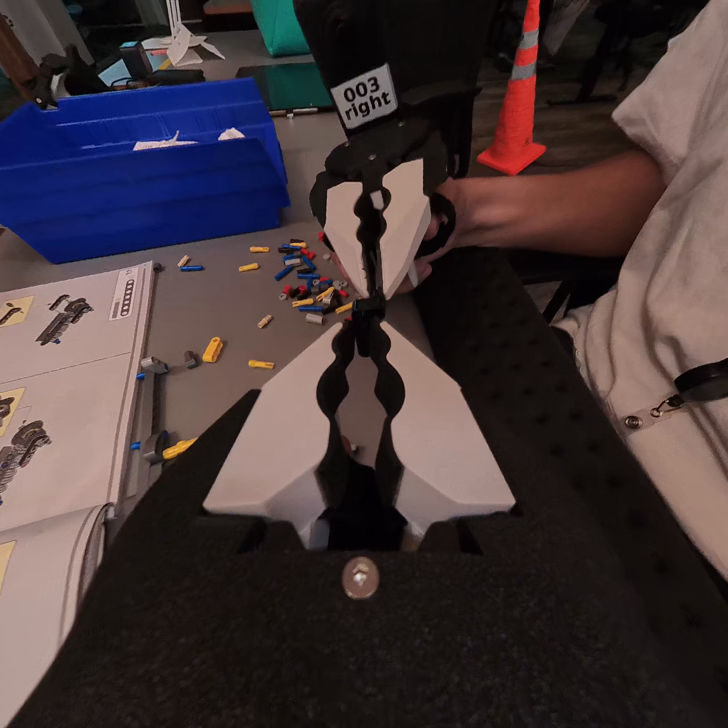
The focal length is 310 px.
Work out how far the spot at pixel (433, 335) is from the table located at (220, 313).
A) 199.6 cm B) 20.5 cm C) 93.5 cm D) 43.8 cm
B)

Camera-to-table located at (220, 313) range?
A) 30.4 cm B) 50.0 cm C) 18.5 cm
A)

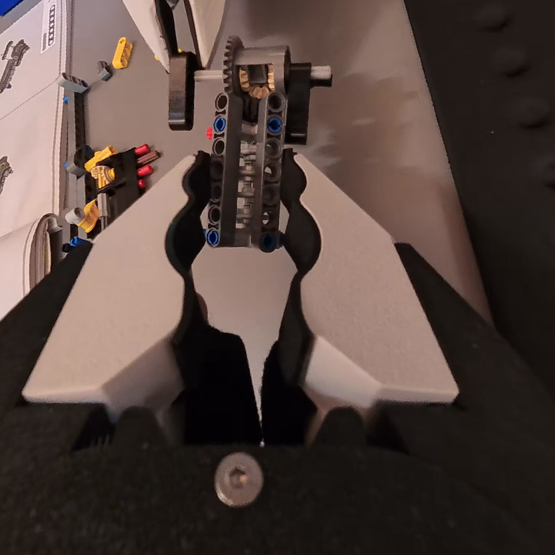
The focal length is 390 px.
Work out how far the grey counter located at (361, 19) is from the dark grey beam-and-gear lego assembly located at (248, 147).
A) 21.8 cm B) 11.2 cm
B)

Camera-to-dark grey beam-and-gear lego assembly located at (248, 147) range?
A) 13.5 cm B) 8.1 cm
A)

